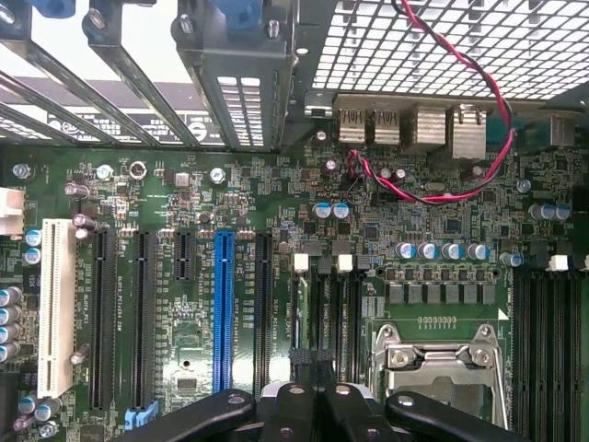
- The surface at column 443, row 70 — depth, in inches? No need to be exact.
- 6 inches
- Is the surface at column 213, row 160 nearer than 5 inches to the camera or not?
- no
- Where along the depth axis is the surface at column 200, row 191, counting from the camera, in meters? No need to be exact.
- 0.19 meters
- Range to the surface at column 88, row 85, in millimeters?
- 112 millimeters
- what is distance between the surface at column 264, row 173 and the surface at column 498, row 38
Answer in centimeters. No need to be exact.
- 12 centimeters
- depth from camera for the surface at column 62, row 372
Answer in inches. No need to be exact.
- 7 inches
